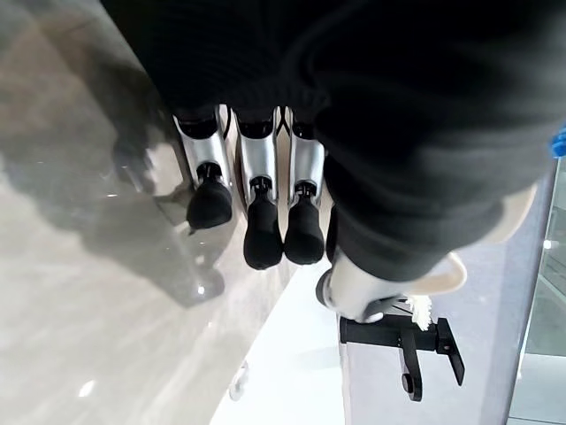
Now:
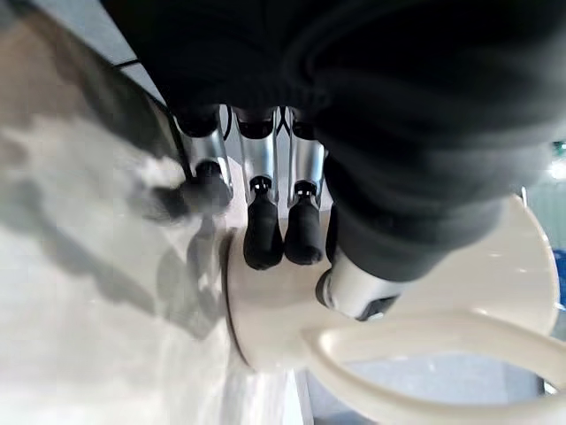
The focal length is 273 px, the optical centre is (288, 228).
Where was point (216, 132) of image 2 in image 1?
on the gripper
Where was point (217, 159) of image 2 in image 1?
on the gripper
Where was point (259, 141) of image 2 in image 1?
on the gripper
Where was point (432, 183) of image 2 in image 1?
on the gripper
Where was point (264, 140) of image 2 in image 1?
on the gripper
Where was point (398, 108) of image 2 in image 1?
on the gripper
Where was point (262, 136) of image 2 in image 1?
on the gripper
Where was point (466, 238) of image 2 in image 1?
on the gripper
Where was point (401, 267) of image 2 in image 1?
on the gripper
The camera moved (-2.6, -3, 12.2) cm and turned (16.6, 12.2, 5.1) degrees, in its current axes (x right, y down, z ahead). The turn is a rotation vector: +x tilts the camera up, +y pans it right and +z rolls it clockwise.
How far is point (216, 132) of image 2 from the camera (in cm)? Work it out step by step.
Match in image 1: it moves with the camera, so can't triangulate
Depth ≈ 11.3 cm
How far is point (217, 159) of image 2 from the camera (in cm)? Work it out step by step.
Match in image 1: it moves with the camera, so can't triangulate
Depth ≈ 12.3 cm
